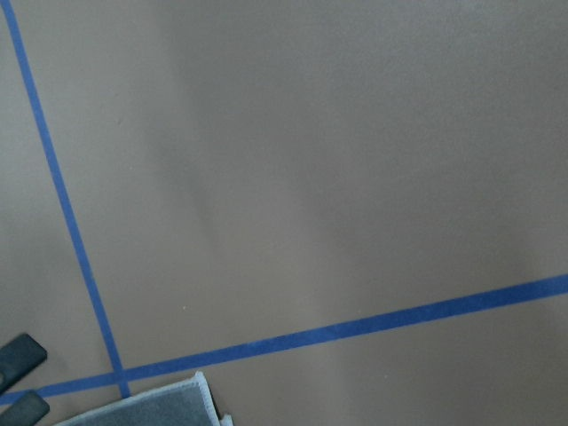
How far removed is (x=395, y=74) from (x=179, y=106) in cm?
15.2

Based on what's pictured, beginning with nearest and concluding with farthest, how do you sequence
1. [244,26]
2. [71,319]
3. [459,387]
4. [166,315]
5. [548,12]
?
1. [548,12]
2. [459,387]
3. [244,26]
4. [166,315]
5. [71,319]

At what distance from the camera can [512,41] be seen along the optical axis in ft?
0.726

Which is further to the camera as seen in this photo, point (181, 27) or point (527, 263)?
point (181, 27)

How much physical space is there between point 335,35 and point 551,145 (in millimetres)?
138

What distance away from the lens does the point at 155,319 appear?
0.321 metres

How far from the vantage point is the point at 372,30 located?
24.6cm

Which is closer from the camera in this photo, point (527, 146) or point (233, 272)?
point (527, 146)

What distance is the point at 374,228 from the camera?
255mm

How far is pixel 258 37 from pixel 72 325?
28.2 centimetres

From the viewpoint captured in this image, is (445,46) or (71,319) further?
(71,319)

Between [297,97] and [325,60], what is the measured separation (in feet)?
0.092

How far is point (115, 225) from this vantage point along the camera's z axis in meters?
0.327

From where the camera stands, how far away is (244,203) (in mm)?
285

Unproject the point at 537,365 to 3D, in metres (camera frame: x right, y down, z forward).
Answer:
(0.143, 0.087, 0.230)

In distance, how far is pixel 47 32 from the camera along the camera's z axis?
335mm

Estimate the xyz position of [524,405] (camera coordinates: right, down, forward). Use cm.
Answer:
(13.8, 11.1, 23.4)

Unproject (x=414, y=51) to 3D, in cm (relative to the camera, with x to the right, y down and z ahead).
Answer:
(7.6, -9.4, 23.9)

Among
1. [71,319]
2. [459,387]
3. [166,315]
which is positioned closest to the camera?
[459,387]

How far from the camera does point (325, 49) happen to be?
25.7 cm

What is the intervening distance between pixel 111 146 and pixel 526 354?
31.7 centimetres

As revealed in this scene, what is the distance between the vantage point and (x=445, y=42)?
0.233 metres

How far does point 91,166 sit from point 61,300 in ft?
0.401
